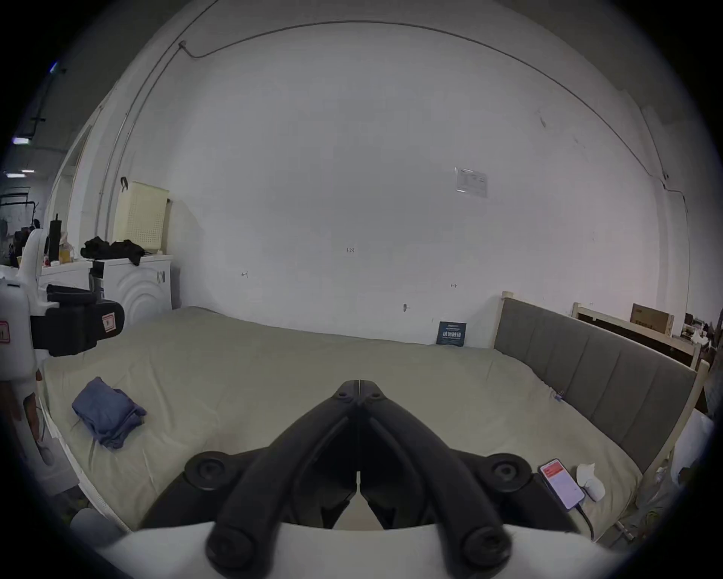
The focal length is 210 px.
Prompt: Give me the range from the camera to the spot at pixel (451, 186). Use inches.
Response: The camera is 42.2 inches from the spot at pixel (451, 186).

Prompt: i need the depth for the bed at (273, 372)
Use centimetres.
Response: 65.9 centimetres or so.

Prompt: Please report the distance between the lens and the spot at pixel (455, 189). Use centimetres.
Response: Roughly 107.3 centimetres from the viewpoint.

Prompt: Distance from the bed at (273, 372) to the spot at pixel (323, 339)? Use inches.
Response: ~15.0 inches

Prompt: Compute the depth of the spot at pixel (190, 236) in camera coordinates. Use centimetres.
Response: The camera is 115.8 centimetres from the spot at pixel (190, 236).

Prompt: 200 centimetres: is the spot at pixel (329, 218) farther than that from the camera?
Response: No.

